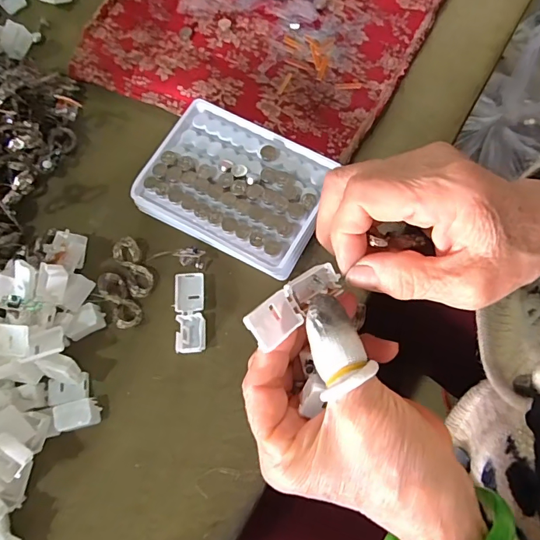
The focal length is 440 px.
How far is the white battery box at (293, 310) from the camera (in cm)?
21.2
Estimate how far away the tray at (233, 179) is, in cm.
32.5
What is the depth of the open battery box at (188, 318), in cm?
31.2
